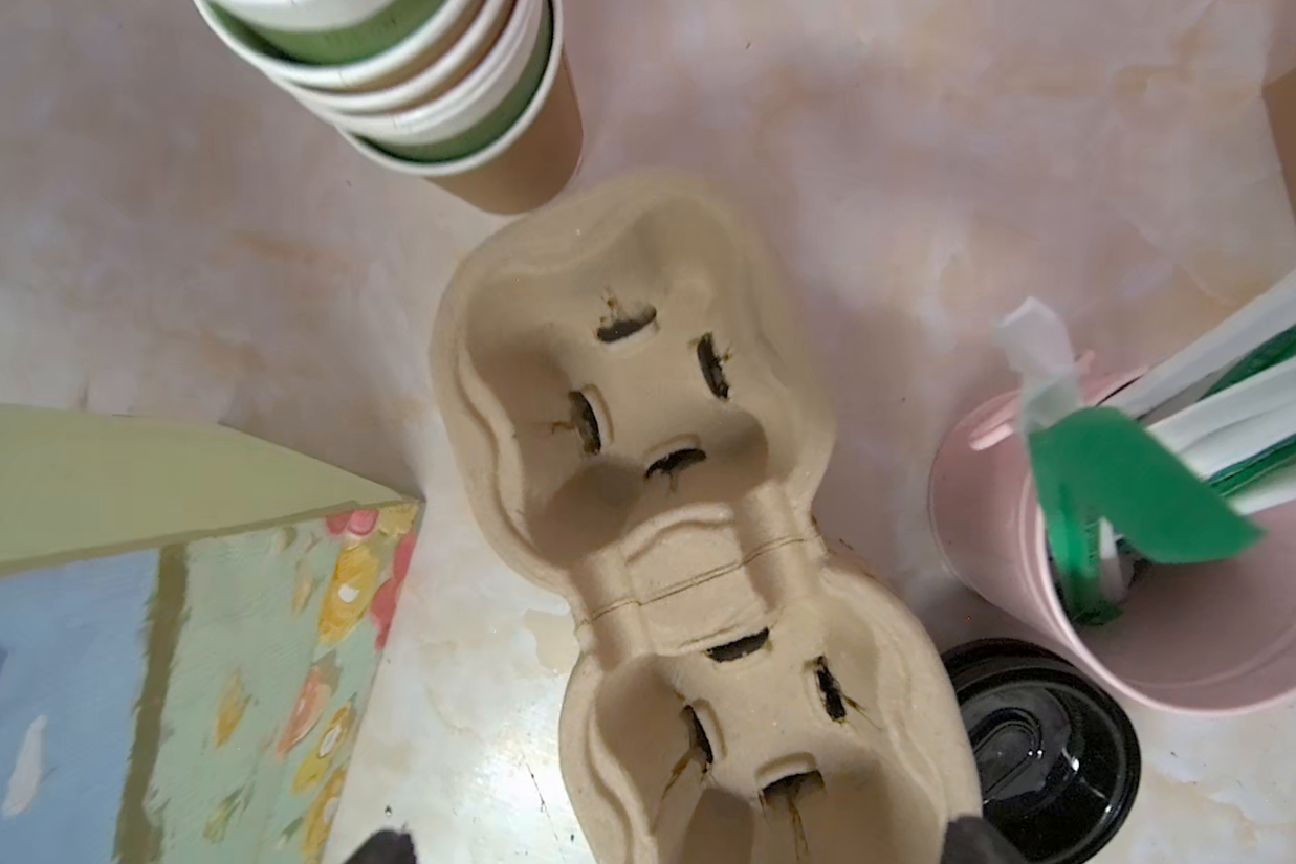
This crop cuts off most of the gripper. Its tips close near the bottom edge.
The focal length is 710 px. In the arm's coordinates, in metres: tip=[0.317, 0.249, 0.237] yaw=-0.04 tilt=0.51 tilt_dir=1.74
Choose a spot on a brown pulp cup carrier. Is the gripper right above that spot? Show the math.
Brown pulp cup carrier: pixel (769, 770)
Spot straight below the gripper: (709, 663)
Offset right in the picture ~ 0.018 m
Offset up in the picture ~ -0.041 m
Picture right, in the arm's axes = (cos(yaw), sin(yaw)) = (cos(-0.04), sin(-0.04)) = (0.999, -0.040)
Picture up, in the arm's axes = (-sin(yaw), cos(yaw)) = (0.040, 0.999)
Move = offset right * picture right + offset up * picture up = 0.018 * (0.999, -0.040) + (-0.041) * (0.040, 0.999) = (0.016, -0.042) m
Goal = tip + move = (0.317, 0.249) + (0.016, -0.042) = (0.333, 0.207) m
Length of the move = sqrt(0.016**2 + (-0.042)**2) = 0.045 m
Lined up (within 0.02 m)? 0.045 >= 0.02, so no
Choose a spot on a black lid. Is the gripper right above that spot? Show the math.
Black lid: pixel (1055, 748)
Spot straight below the gripper: (709, 663)
Offset right in the picture ~ 0.138 m
Offset up in the picture ~ -0.056 m
Picture right, in the arm's axes = (cos(yaw), sin(yaw)) = (cos(-0.04), sin(-0.04)) = (0.999, -0.040)
Picture up, in the arm's axes = (-sin(yaw), cos(yaw)) = (0.040, 0.999)
Move = offset right * picture right + offset up * picture up = 0.138 * (0.999, -0.040) + (-0.056) * (0.040, 0.999) = (0.136, -0.061) m
Goal = tip + move = (0.317, 0.249) + (0.136, -0.061) = (0.453, 0.188) m
Length of the move = sqrt(0.136**2 + (-0.061)**2) = 0.149 m
Lined up (within 0.02 m)? 0.149 >= 0.02, so no
